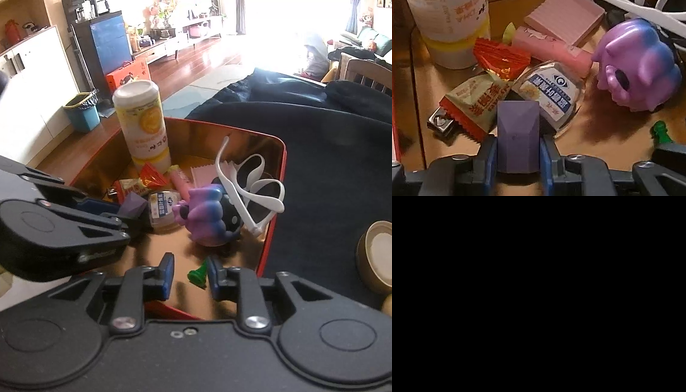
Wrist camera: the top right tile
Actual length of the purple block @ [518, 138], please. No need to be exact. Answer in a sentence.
From one end to the other, the purple block @ [518, 138] is roughly 36 millimetres.
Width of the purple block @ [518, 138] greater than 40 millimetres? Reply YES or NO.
NO
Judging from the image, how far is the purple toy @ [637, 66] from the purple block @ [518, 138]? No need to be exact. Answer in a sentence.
The real-world distance between the purple toy @ [637, 66] and the purple block @ [518, 138] is approximately 70 millimetres.
